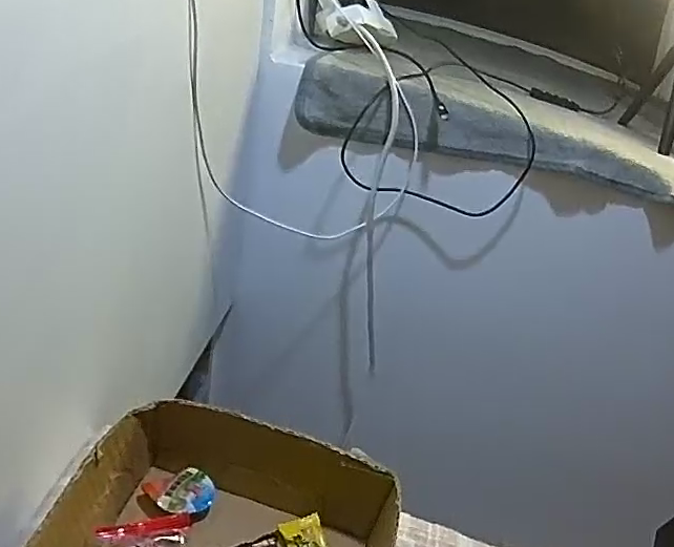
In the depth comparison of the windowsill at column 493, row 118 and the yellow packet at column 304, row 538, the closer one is the yellow packet.
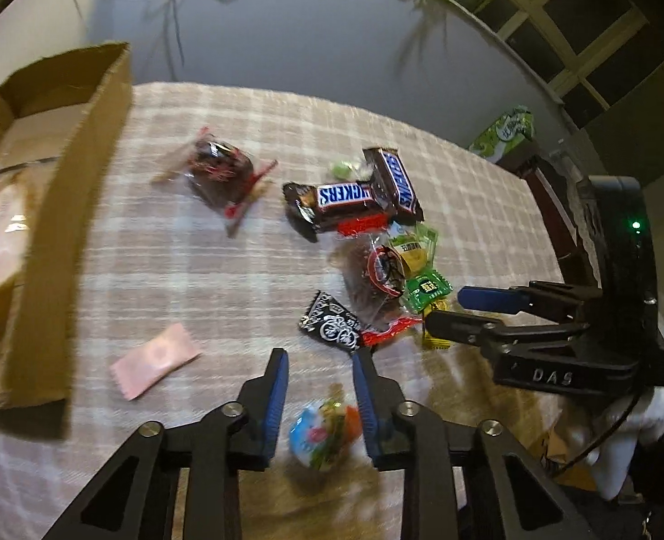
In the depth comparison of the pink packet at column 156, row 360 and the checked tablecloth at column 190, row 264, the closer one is the pink packet.
